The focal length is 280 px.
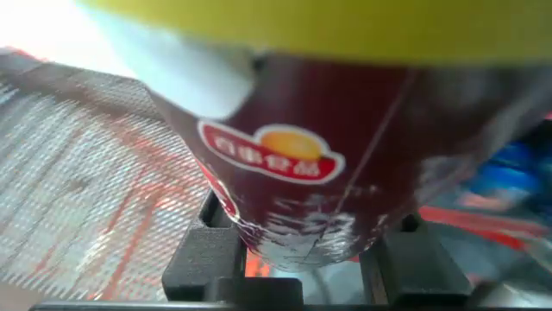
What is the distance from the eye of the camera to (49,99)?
0.427m

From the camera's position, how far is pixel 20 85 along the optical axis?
1.373 ft
